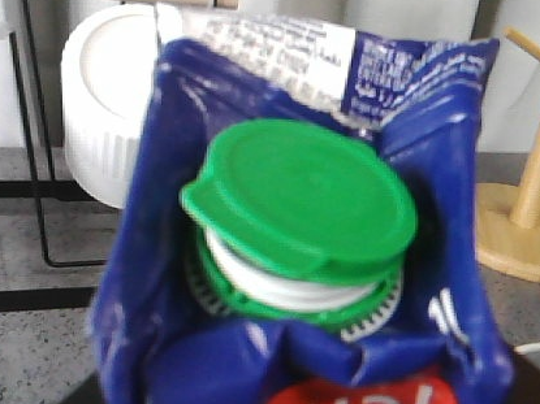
To place the wooden mug tree at the green cap at (296, 195), the robot would have to move it horizontally to the left in the image.
Pushing the wooden mug tree to the green cap at (296, 195) moves it, in depth from the camera, closer
